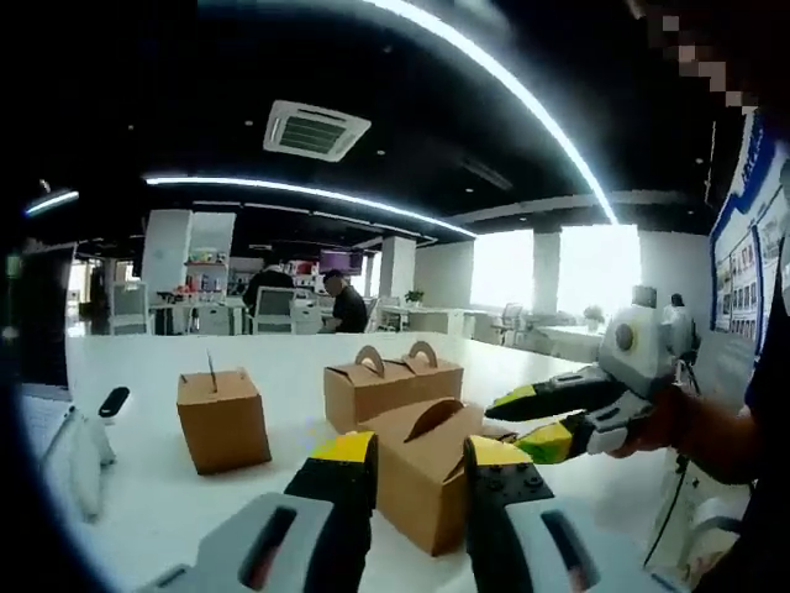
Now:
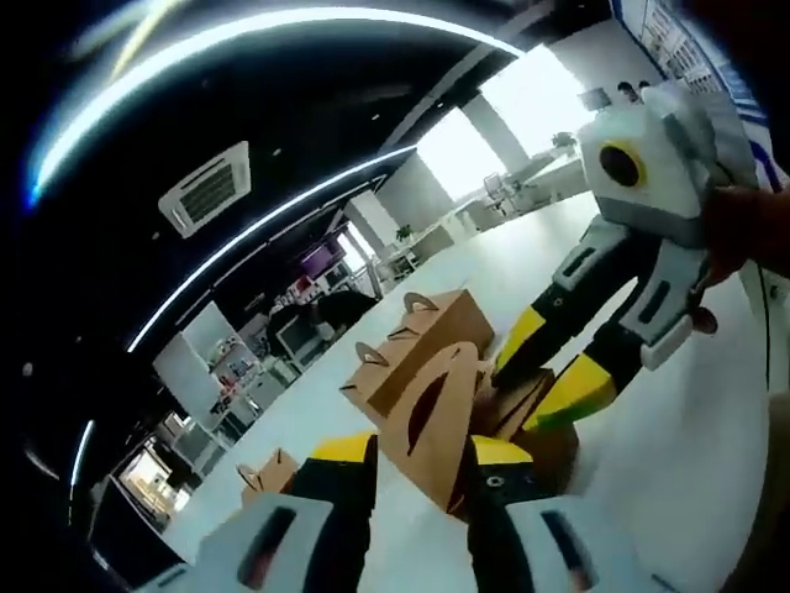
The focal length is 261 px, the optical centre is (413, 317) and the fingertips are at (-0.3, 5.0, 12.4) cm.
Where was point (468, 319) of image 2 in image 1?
[453, 389]
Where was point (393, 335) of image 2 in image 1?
[390, 362]
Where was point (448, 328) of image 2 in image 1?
[441, 384]
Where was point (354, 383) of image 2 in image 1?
[345, 371]
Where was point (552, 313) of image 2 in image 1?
[542, 393]
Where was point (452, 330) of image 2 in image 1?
[443, 387]
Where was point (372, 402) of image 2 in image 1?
[357, 393]
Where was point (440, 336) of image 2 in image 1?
[431, 385]
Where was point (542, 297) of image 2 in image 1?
[539, 383]
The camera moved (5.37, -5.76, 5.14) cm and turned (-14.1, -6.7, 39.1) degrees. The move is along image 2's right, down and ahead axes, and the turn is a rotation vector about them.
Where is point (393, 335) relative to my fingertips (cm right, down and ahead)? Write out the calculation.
Same point in image 1: (390, 362)
Lens distortion: small
Corrected for the turn = (390, 362) rotated by (14.1, 6.7, -39.1) degrees = (431, 296)
Disparity in y = 296 − 335 = -39 px
Pixels from centre = 296 − 317 = -21 px
Depth = (focal length × move down − pixels from centre × move ahead) / disparity = (261 × (-5.76) − (-21) × 5.14) / (-39) = (-1503.36 − (-107.94)) / (-39) = -1395.42 / (-39) = 35.8 cm
Right of the camera = (x − centre x) × depth / focal length = (393 − 413) × 35.8 / 261 = -2.7 cm
Down from the camera = (y − centre y) × depth / focal length = (335 − 317) × 35.8 / 261 = 2.5 cm
Offset = (right, down, depth) − fingertips = (-2.7, 2.5, 35.8) − (-0.3, 5.0, 12.4) = (-2.4, -2.5, 23.4) cm
Would the fingertips close on that exact spot? no
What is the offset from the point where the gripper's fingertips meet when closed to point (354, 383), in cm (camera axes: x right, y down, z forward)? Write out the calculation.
Same point in image 1: (345, 371)
Lens distortion: small
Corrected for the turn = (345, 371) rotated by (14.1, 6.7, -39.1) degrees = (402, 330)
Disparity in y = 330 − 383 = -53 px
Pixels from centre = 330 − 317 = 13 px
Depth = (focal length × move down − pixels from centre × move ahead) / disparity = (261 × (-5.76) − 13 × 5.14) / (-53) = (-1503.36 − 66.82) / (-53) = -1570.18 / (-53) = 29.6 cm
Right of the camera ≈ -6.9 cm
Down from the camera ≈ 7.7 cm
Offset = (right, down, depth) − fingertips = (-6.9, 7.7, 29.6) − (-0.3, 5.0, 12.4) = (-6.6, 2.7, 17.2) cm
Would the fingertips close on that exact spot? no
